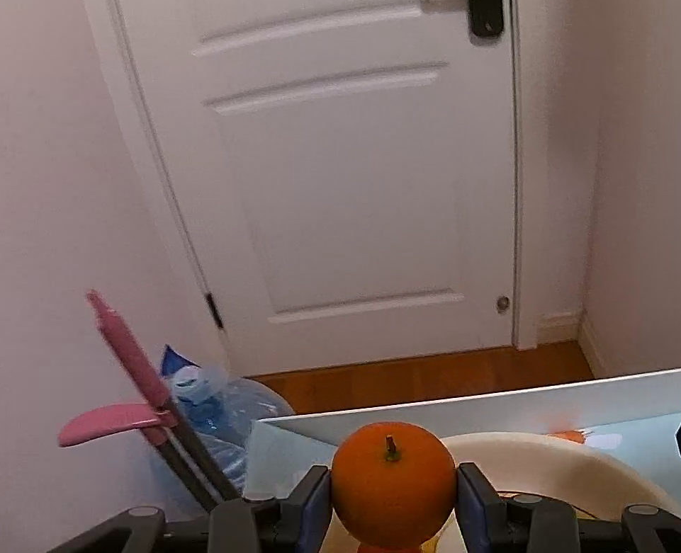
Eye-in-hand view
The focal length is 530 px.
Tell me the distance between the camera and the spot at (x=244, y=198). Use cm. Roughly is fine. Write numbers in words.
One hundred sixteen centimetres
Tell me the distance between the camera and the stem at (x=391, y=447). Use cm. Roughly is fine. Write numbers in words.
Thirteen centimetres
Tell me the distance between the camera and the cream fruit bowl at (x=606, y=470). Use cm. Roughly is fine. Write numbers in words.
Twenty-two centimetres
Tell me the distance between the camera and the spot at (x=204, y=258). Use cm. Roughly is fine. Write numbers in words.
One hundred twenty-five centimetres
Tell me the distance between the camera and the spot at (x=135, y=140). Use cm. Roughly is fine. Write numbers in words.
One hundred seven centimetres
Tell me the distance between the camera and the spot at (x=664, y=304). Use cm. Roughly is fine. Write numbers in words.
Eighty-three centimetres
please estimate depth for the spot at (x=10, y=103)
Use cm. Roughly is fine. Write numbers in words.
Sixty-nine centimetres
